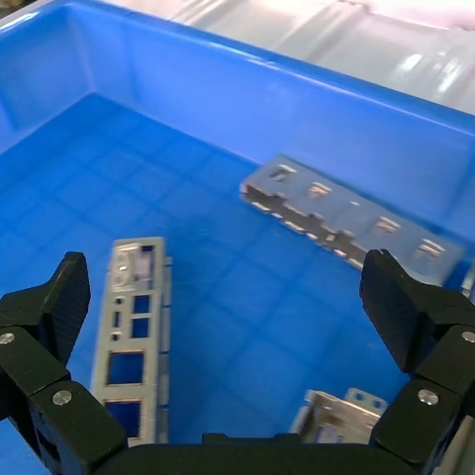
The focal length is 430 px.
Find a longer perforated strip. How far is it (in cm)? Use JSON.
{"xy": [351, 223], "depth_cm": 23.9}
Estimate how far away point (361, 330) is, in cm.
21.9
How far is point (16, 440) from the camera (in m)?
0.20
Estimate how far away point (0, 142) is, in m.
0.33
